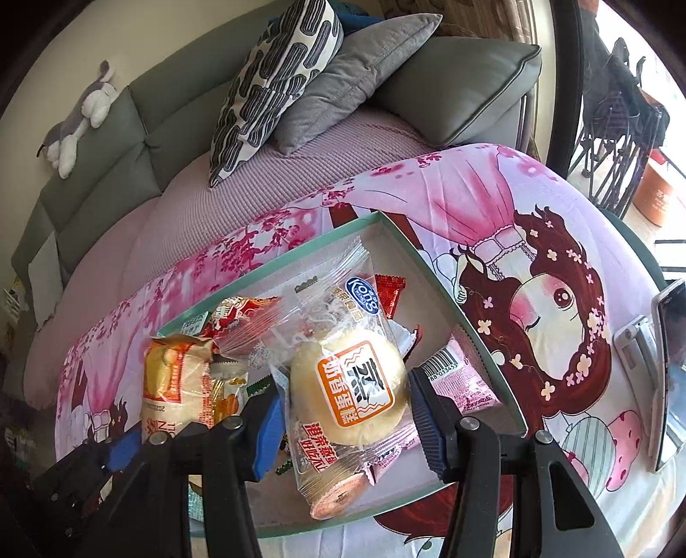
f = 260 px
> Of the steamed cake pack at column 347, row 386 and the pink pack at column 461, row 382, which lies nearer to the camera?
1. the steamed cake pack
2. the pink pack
1.
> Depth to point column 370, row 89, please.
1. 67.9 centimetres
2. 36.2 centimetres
2.
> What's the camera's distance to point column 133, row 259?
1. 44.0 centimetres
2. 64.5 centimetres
1.
